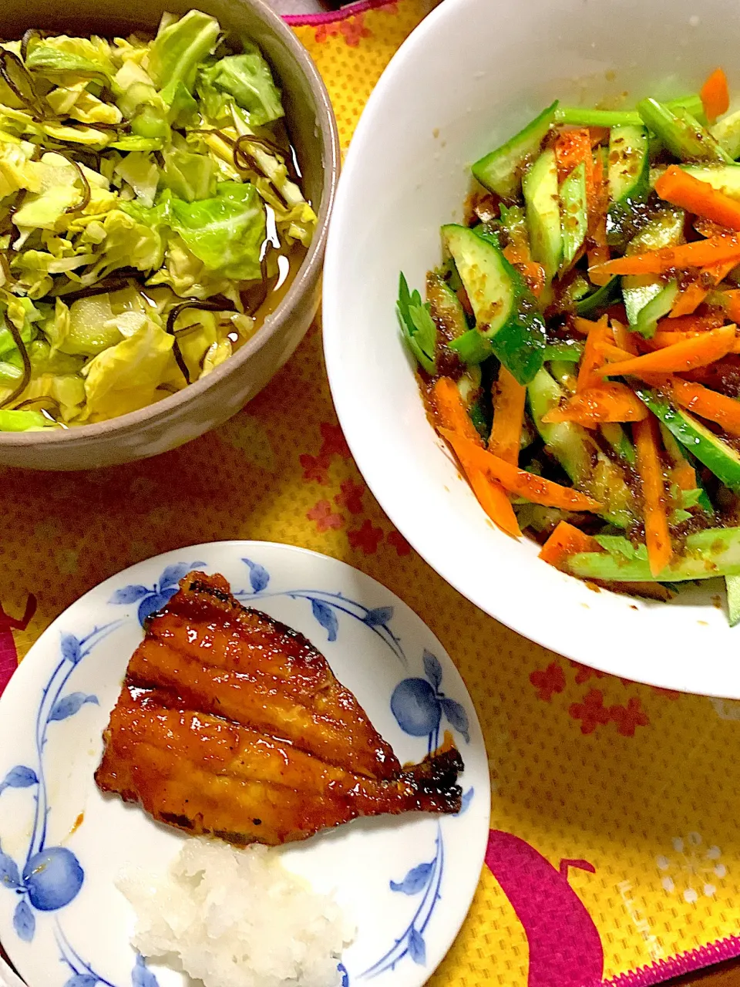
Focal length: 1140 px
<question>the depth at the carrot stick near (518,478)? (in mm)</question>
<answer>Maybe 334 mm.</answer>
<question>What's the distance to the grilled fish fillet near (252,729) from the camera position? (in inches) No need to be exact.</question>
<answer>Roughly 15 in.</answer>
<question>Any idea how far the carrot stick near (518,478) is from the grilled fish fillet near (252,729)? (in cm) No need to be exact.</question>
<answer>Roughly 13 cm.</answer>
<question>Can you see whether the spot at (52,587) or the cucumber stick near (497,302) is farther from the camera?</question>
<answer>Looks like the spot at (52,587).</answer>
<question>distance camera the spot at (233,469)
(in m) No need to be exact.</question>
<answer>0.40 m, roughly.</answer>
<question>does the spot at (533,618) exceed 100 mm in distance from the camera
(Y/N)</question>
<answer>Y</answer>
